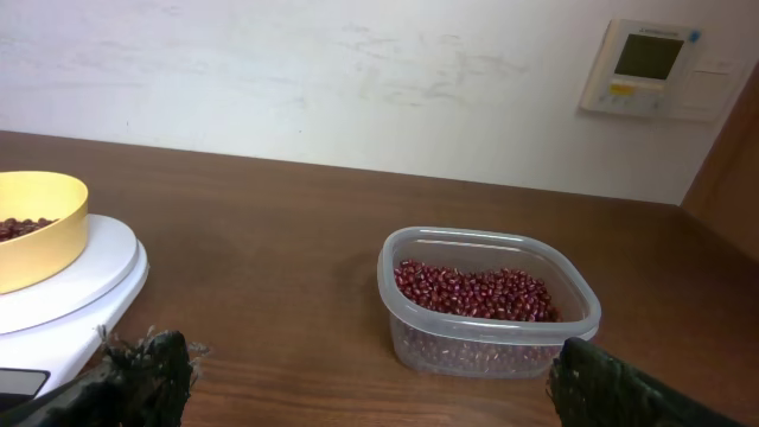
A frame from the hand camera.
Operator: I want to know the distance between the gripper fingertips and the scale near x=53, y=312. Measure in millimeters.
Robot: The straight-line distance between the gripper tips and the scale near x=53, y=312 is 280 mm.
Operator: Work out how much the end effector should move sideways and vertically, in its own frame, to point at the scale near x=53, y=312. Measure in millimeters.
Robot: To line the gripper up with the scale near x=53, y=312 in its own frame, it should move 223 mm left and 100 mm down.
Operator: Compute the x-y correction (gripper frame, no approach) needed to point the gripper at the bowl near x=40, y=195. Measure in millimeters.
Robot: The alignment correction needed for the bowl near x=40, y=195 in the gripper's frame is 283 mm left and 48 mm down.
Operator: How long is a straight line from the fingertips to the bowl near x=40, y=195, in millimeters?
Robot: The separation between the fingertips and the bowl near x=40, y=195 measures 364 mm.
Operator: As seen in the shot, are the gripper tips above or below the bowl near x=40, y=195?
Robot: The gripper tips appear below the bowl near x=40, y=195 in the shot.
